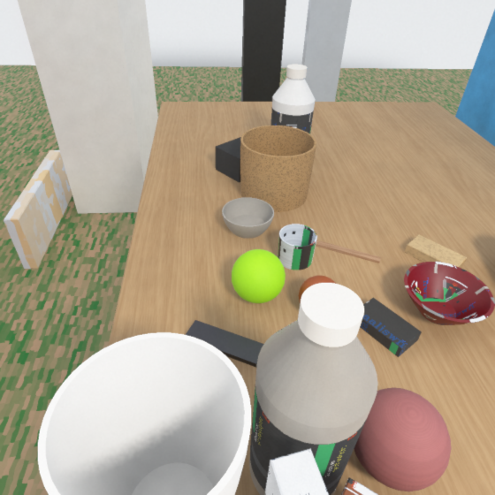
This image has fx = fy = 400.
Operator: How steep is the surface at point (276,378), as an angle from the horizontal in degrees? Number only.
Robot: 59
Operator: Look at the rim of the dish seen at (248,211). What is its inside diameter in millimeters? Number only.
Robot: 65
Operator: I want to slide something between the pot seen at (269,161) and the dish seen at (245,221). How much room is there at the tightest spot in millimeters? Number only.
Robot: 14
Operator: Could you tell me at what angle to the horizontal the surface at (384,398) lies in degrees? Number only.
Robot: 38
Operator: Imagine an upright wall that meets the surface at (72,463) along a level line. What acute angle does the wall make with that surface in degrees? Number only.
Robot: 6
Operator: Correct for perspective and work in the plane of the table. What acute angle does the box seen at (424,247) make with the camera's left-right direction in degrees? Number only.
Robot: 45
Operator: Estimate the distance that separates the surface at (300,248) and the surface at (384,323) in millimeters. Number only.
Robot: 119
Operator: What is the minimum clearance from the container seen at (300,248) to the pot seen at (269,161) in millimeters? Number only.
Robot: 78
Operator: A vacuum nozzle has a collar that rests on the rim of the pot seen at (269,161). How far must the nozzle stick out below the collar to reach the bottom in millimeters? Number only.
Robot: 81
